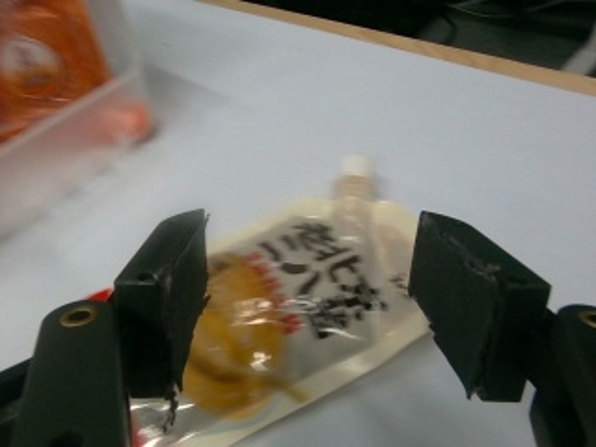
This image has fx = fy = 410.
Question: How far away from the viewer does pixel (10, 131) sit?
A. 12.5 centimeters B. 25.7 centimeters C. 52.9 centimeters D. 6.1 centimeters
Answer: B. 25.7 centimeters

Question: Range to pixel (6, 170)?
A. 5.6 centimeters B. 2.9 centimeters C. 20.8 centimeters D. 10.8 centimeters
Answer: C. 20.8 centimeters

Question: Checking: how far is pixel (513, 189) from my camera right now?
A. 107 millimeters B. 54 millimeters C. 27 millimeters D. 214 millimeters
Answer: D. 214 millimeters

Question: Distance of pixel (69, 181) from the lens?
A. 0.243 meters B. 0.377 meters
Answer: A. 0.243 meters

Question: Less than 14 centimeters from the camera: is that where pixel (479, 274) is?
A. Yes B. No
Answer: A. Yes

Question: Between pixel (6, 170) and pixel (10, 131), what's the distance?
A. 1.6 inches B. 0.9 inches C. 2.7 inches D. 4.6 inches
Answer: C. 2.7 inches

